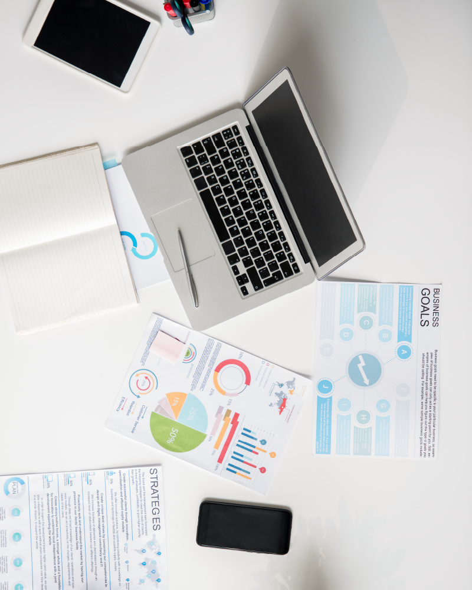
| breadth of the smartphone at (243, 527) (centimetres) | 7.8 |
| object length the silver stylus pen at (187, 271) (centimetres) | 13.2 |
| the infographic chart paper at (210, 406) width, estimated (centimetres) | 21.7 |
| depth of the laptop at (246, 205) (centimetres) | 84.3 |
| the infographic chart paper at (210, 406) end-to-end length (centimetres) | 30.8 |
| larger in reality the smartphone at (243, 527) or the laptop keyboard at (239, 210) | laptop keyboard |
